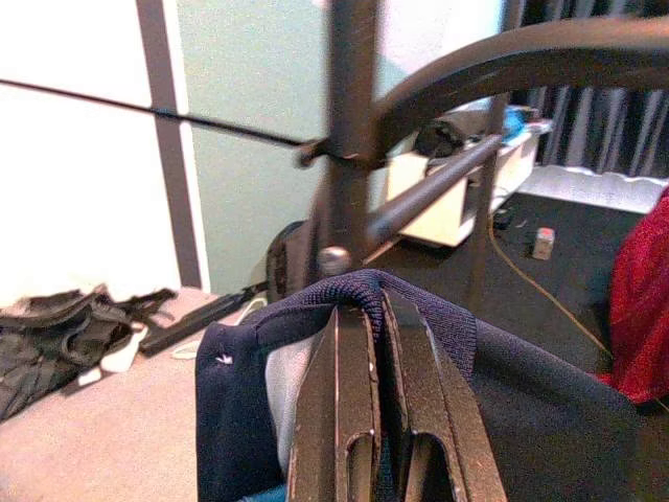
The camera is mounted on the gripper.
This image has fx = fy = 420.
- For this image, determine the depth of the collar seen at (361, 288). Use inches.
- Roughly 3.7 inches from the viewpoint.
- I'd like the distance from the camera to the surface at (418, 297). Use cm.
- 10.8 centimetres or so.
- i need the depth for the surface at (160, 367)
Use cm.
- Roughly 82.4 centimetres.
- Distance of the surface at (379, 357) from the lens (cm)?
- 8.6 centimetres or so.
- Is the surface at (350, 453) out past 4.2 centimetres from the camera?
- yes
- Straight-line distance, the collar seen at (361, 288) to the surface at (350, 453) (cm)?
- My estimate is 3.8 centimetres.
